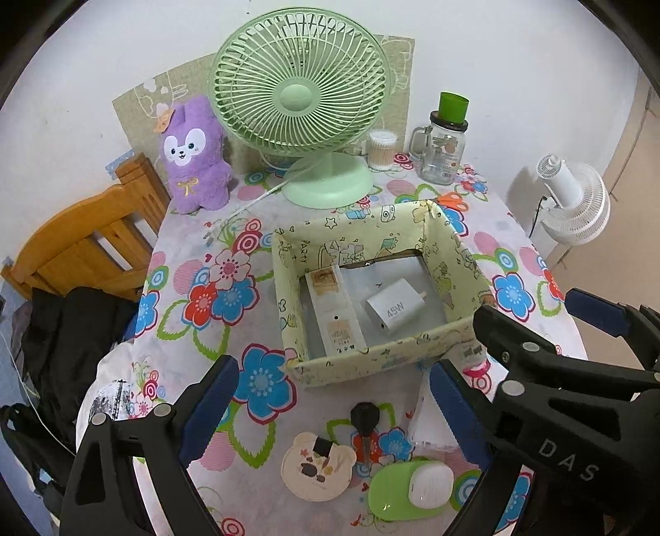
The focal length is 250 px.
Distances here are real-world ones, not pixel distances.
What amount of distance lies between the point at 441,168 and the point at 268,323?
1.364 feet

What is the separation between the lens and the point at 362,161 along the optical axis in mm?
507

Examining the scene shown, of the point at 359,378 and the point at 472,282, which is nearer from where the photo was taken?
the point at 472,282

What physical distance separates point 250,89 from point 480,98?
54.8 cm

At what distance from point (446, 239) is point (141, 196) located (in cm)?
59.4

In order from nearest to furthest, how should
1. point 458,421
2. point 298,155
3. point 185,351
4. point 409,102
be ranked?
1. point 458,421
2. point 185,351
3. point 298,155
4. point 409,102

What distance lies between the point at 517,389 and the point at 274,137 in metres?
0.34

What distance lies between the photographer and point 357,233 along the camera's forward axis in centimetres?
29.2

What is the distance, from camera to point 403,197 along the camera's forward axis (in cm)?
43.8

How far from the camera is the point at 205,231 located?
417 millimetres

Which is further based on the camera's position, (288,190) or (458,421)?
(288,190)

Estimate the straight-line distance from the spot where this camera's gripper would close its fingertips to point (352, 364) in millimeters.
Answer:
79

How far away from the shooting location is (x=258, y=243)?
0.39m

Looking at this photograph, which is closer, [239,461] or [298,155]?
[239,461]

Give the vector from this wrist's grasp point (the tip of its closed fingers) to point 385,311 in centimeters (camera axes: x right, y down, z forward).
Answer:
(6.0, -0.8, 15.0)

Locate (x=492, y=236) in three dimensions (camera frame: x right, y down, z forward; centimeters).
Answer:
(28.6, -9.2, 38.3)

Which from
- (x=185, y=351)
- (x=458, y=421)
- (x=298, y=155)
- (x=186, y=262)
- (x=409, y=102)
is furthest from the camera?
(x=409, y=102)

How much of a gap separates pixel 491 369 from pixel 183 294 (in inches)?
17.88

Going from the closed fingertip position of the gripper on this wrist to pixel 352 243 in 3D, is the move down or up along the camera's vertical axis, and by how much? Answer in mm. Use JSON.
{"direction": "up", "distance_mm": 89}

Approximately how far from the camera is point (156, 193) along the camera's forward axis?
0.43 meters

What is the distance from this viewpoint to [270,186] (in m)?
0.47

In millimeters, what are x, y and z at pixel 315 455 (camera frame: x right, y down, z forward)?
(-18, 178, 227)

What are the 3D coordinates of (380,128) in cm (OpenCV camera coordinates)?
(10.5, -35.3, 47.5)

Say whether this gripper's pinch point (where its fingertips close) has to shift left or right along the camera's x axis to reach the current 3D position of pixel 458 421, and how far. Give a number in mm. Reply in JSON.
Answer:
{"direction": "right", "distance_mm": 48}

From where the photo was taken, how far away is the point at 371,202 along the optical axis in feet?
1.41

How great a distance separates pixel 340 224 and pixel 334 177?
208mm

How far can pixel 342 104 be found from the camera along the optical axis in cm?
23.3
